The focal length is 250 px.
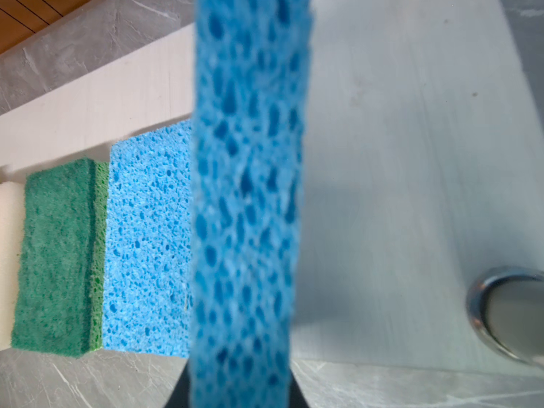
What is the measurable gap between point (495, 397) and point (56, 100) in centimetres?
38.3

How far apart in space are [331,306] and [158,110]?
164 millimetres

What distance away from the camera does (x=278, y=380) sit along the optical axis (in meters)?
0.06

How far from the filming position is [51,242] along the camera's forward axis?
0.16m

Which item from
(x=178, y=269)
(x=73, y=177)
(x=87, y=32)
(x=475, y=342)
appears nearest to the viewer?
(x=475, y=342)

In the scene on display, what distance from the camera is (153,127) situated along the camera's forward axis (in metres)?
0.17

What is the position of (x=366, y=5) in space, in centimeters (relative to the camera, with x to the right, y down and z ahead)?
(5.0, -10.0, 13.9)

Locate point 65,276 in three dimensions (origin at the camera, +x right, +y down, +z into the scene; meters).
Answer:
(-0.142, 0.046, 0.150)

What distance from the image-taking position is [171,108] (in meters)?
0.17

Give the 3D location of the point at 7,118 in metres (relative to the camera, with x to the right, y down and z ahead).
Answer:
(-0.285, -0.086, 0.221)

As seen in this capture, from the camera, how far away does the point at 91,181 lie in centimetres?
15.9

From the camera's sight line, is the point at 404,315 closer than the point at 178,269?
Yes

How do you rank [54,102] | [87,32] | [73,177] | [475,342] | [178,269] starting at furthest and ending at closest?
[87,32], [54,102], [73,177], [178,269], [475,342]

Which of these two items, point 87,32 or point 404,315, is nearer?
point 404,315

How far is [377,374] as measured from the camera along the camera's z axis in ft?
0.57

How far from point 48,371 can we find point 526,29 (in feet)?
1.63

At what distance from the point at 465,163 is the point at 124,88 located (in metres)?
0.22

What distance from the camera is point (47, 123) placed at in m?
0.20

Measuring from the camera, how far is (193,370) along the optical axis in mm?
54

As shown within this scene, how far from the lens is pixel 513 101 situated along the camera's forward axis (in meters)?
0.12

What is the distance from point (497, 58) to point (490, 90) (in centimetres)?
1.4

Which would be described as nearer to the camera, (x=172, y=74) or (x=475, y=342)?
(x=475, y=342)

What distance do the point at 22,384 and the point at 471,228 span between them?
0.44 m
